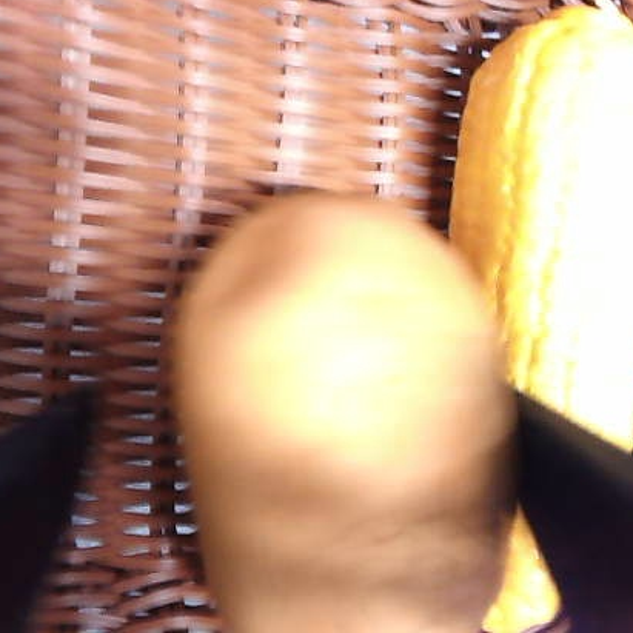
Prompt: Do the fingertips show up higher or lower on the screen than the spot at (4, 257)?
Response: lower

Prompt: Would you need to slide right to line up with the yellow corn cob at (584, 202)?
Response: yes

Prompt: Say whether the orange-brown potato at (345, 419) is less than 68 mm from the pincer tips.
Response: yes

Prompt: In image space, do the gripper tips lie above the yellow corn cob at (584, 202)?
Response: no

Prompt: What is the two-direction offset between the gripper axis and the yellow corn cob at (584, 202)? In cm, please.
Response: right by 5.1 cm, up by 3.8 cm

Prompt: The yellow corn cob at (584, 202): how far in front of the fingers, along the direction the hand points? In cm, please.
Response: ~0.6 cm

